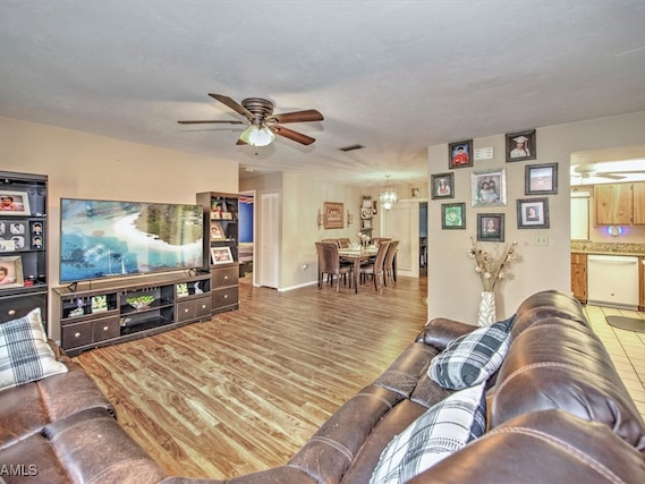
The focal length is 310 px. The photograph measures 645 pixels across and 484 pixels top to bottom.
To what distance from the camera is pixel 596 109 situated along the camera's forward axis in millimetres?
2789

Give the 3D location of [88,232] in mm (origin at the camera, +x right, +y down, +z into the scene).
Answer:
(-2576, -99, 3377)

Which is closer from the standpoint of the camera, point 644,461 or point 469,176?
point 644,461

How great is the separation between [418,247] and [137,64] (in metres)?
7.09

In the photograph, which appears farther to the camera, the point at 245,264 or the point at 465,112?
the point at 245,264

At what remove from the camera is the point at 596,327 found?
12.7 ft

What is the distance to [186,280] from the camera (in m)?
4.08

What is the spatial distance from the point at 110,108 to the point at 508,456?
3539mm

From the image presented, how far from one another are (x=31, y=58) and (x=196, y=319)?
3.13 meters

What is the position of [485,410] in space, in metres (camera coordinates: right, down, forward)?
(0.54, 0.55, 1.00)

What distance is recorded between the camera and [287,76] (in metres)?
2.18

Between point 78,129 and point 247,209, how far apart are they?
16.8ft

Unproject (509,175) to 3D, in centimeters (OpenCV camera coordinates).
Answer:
(215, -77, 352)

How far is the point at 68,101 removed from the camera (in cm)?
262

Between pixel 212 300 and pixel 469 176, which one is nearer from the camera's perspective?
pixel 469 176

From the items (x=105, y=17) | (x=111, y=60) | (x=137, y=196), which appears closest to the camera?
(x=105, y=17)

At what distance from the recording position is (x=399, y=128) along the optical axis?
3340 millimetres

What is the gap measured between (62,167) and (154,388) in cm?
267

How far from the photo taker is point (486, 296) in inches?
133

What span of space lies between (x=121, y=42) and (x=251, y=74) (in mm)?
762

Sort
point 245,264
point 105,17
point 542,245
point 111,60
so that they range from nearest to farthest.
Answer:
point 105,17, point 111,60, point 542,245, point 245,264

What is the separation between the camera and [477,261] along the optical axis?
358cm

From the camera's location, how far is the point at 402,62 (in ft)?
6.60
